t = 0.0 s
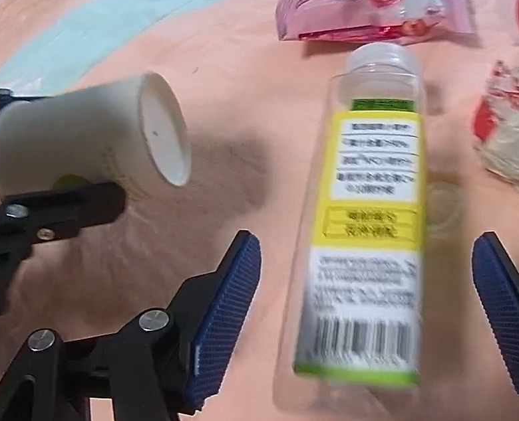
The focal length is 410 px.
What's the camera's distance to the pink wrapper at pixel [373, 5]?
about 221 millimeters

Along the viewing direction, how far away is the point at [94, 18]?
about 393 millimeters

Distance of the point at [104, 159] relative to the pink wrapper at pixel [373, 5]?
about 181 millimeters

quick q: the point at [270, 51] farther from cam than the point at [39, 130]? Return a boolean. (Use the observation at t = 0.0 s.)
true

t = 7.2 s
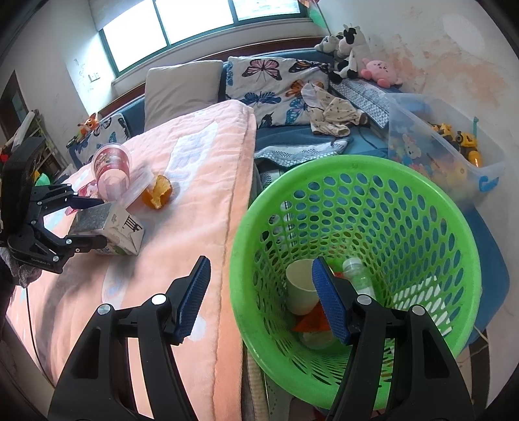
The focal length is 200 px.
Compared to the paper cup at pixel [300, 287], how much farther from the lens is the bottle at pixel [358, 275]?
about 49 millimeters

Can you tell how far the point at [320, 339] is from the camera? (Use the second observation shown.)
about 262 millimeters

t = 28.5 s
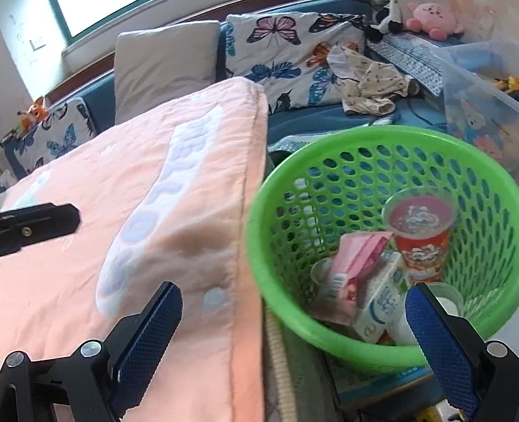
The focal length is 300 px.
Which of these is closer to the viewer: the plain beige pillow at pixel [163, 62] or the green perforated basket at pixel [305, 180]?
the green perforated basket

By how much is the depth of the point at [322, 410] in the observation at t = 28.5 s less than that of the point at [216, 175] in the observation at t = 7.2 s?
55 millimeters

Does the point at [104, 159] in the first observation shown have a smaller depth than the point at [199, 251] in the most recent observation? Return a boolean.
true

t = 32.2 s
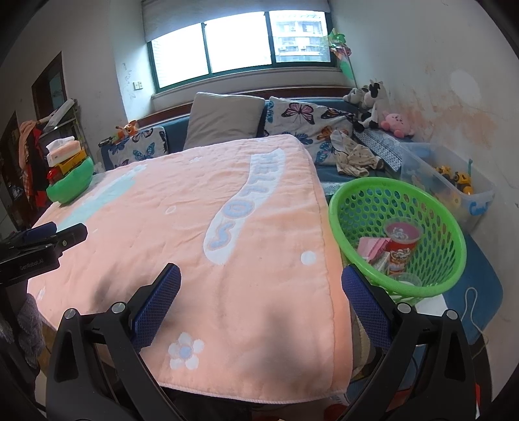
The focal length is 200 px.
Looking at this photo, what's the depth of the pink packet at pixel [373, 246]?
about 322 millimeters

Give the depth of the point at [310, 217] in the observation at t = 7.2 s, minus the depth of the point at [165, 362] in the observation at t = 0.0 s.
191 millimeters

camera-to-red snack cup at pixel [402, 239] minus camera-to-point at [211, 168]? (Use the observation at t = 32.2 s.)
about -202 millimeters

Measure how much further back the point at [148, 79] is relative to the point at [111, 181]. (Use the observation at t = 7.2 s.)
about 675 millimeters

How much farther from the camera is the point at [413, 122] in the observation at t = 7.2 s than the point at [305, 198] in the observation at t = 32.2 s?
69 millimeters

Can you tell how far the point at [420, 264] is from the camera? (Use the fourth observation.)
about 322 millimeters

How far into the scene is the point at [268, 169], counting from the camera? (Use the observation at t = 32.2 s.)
about 467 millimeters

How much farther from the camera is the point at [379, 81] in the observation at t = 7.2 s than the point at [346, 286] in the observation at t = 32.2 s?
591 millimeters

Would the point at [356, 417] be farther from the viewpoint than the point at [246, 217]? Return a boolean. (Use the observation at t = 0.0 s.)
false

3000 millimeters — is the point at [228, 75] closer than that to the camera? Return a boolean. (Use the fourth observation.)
true

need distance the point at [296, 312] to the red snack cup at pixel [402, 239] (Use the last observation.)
about 267 millimeters

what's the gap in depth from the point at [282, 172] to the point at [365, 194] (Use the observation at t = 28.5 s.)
about 69 millimeters

